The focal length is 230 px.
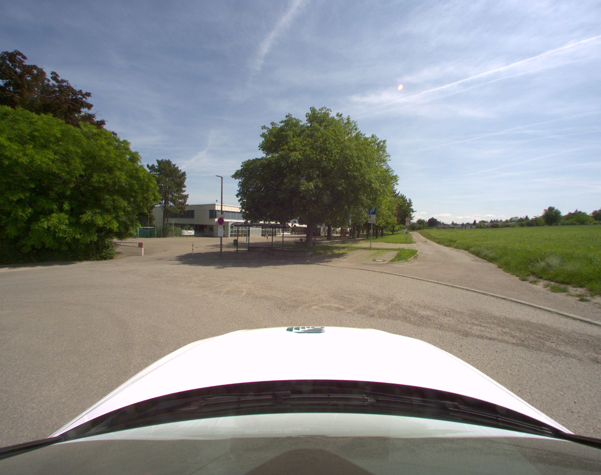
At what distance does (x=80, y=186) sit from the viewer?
660 inches

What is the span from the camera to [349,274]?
942 centimetres

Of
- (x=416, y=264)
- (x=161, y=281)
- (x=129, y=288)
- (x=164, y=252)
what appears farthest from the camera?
(x=164, y=252)

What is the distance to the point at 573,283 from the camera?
626 cm

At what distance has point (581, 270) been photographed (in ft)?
20.9

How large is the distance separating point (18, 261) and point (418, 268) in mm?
22597

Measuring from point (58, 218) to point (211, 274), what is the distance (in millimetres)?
11387

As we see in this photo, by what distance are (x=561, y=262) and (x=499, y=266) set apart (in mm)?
2889

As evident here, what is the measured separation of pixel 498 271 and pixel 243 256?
14728 millimetres

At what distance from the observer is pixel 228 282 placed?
8399 millimetres

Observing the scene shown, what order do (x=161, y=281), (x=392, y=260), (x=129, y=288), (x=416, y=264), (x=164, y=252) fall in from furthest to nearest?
1. (x=164, y=252)
2. (x=392, y=260)
3. (x=416, y=264)
4. (x=161, y=281)
5. (x=129, y=288)

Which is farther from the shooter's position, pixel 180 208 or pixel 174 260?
pixel 180 208

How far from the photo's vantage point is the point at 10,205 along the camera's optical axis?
475 inches

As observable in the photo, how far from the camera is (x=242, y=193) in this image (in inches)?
741

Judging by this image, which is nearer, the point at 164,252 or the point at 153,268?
the point at 153,268

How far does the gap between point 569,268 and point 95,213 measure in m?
22.6

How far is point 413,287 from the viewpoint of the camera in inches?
272

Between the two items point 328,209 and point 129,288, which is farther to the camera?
point 328,209

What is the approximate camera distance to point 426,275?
335 inches

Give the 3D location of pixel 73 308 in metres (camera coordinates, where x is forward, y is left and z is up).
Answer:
(5.52, 5.33, -1.65)

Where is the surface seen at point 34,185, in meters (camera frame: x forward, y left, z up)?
(12.38, 13.98, 2.71)

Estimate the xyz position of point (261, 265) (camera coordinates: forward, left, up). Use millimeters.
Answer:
(13066, 2221, -1535)

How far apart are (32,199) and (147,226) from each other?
38.3 meters
